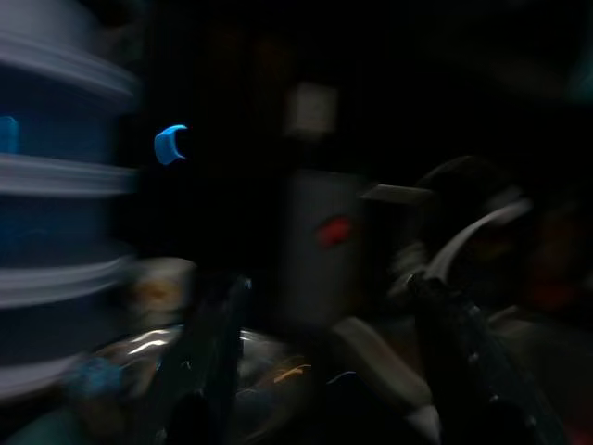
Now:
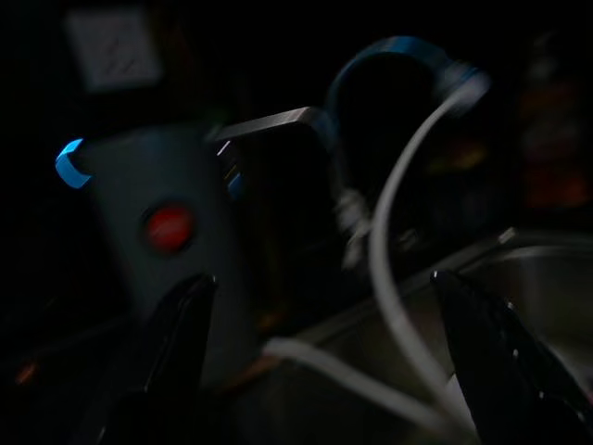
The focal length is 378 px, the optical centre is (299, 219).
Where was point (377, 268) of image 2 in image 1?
hidden
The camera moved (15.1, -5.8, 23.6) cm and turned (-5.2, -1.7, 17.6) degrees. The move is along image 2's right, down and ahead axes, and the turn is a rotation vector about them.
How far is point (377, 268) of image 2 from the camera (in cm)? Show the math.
Same point in image 1: hidden, so can't triangulate
Depth ~ 35.6 cm
